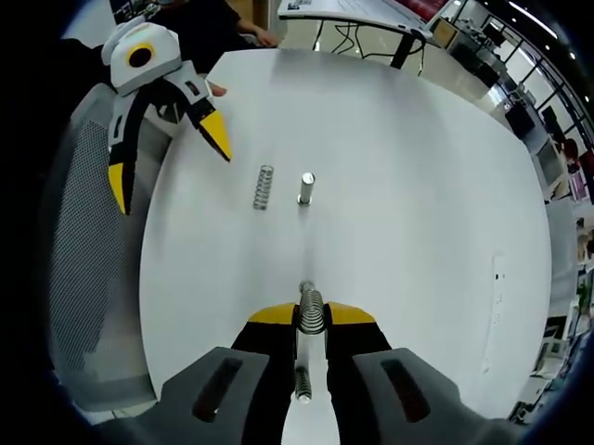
The z-distance from the camera to the held spring near (313,311) is one hundred seven millimetres.
From the look of it, the spot at (161,183) is two hundred twenty-two millimetres from the camera.
Comparing the spot at (241,206) and the spot at (283,115), the more distant object is the spot at (283,115).
From where the picture was taken, the spot at (211,315) is about one hundred eighty-five millimetres away.
In terms of distance to the camera, between the spot at (163,185) and the spot at (290,59) the larger belongs to the spot at (290,59).
